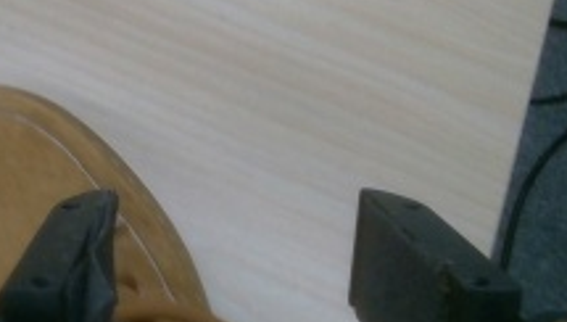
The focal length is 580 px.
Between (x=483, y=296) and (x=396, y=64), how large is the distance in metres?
0.24

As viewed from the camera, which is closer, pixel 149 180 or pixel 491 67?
pixel 149 180

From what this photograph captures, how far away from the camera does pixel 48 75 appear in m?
0.26

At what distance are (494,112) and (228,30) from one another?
136mm

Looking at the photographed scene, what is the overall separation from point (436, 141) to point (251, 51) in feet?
0.32

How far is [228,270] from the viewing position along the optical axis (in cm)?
24.5

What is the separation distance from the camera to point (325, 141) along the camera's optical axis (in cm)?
27.6

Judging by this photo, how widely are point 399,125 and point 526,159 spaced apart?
918mm

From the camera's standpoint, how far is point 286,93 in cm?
28.0

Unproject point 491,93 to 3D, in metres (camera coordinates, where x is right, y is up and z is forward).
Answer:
(0.100, 0.033, 0.306)

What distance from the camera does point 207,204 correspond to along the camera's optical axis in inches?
9.96

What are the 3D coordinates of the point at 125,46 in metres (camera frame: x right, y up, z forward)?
(-0.076, 0.055, 0.269)

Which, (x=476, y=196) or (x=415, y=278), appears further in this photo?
(x=476, y=196)

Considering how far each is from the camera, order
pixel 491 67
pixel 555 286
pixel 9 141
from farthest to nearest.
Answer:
pixel 555 286 > pixel 491 67 > pixel 9 141

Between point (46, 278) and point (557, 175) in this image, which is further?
point (557, 175)

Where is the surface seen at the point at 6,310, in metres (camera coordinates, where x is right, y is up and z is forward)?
(-0.034, -0.018, 0.065)

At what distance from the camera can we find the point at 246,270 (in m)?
0.25

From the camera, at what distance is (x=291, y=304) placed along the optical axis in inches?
9.74

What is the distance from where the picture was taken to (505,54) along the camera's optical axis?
0.32 meters

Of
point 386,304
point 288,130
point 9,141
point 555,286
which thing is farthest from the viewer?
point 555,286

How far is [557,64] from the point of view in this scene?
4.002ft

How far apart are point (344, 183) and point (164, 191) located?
0.08 metres

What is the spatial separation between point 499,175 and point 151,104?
6.61 inches
